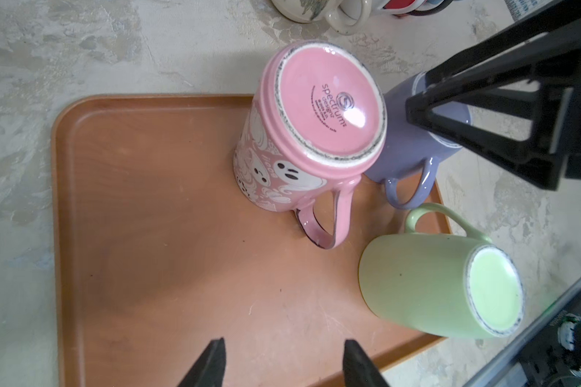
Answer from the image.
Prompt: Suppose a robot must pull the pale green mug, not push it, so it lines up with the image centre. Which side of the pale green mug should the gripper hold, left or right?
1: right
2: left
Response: 2

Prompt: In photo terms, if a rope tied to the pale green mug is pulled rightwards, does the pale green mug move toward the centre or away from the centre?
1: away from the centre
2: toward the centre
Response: 1

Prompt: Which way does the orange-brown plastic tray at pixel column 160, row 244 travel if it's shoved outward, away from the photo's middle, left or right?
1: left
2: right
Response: 1

